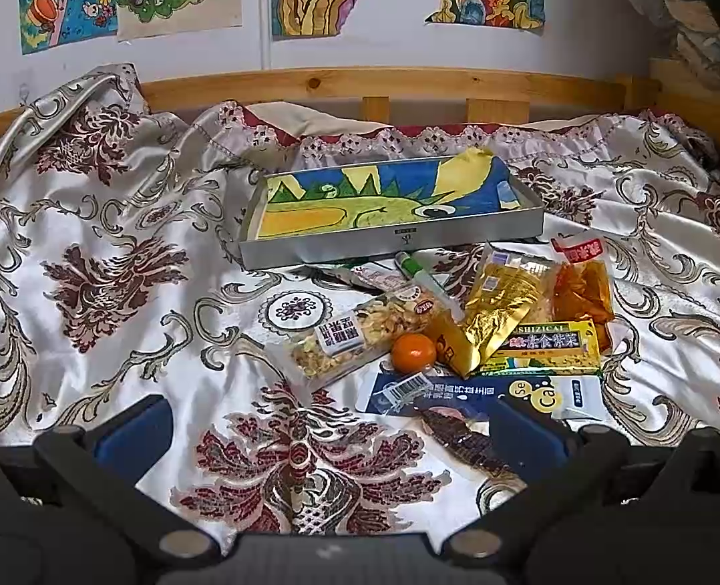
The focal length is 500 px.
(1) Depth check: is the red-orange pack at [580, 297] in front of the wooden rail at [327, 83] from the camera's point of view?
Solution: Yep.
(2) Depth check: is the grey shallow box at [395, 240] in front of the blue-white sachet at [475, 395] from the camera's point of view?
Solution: Nope.
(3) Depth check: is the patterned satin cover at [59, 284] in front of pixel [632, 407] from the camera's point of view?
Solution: Nope.
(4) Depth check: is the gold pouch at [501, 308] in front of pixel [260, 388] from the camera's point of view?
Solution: Nope.
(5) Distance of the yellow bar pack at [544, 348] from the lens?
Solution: Looks like 360 millimeters.
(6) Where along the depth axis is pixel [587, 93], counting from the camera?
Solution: The camera is 812 millimeters from pixel [587, 93].
